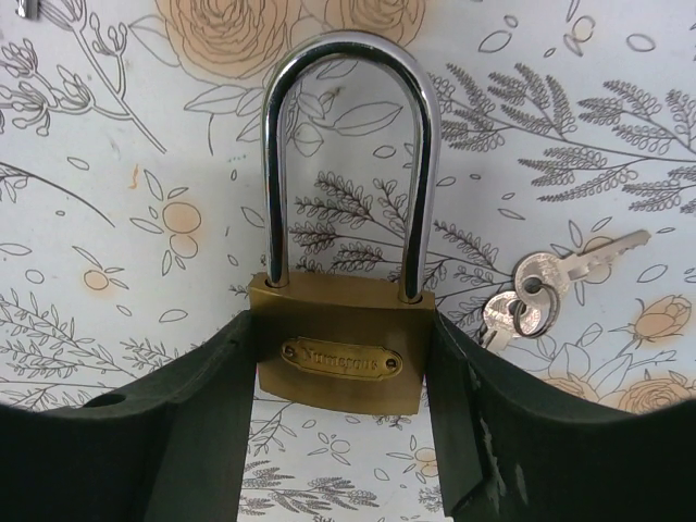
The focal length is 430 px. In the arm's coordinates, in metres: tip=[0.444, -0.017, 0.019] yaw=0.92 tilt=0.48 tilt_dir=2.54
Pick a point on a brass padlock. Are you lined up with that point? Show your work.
Brass padlock: pixel (342, 342)
Going straight down, the gripper lands at: (344, 320)
Error right in the picture ≈ 0.000 m
Error up in the picture ≈ 0.003 m
Picture right, in the arm's axes = (cos(yaw), sin(yaw)) = (cos(0.92), sin(0.92)) = (0.606, 0.796)
Picture up, in the arm's axes = (-sin(yaw), cos(yaw)) = (-0.796, 0.606)
Move = error right × picture right + error up × picture up = 0.000 × (0.606, 0.796) + 0.003 × (-0.796, 0.606) = (-0.002, 0.002) m
Goal = tip + move = (0.444, -0.017) + (-0.002, 0.002) = (0.442, -0.015) m
Distance to move = √((-0.002)² + 0.002²) = 0.003 m
Lined up (within 0.02 m)? 0.003 < 0.02, so yes
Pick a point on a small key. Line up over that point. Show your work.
Small key: pixel (542, 266)
Going straight down, the gripper lands at: (344, 320)
Error right in the picture ≈ 0.066 m
Error up in the picture ≈ 0.020 m
Picture right, in the arm's axes = (cos(yaw), sin(yaw)) = (cos(0.92), sin(0.92)) = (0.606, 0.796)
Picture up, in the arm's axes = (-sin(yaw), cos(yaw)) = (-0.796, 0.606)
Move = error right × picture right + error up × picture up = 0.066 × (0.606, 0.796) + 0.020 × (-0.796, 0.606) = (0.024, 0.065) m
Goal = tip + move = (0.444, -0.017) + (0.024, 0.065) = (0.468, 0.048) m
Distance to move = √(0.024² + 0.065²) = 0.069 m
Lined up before the move (within 0.02 m)? 0.069 ≥ 0.02, so no
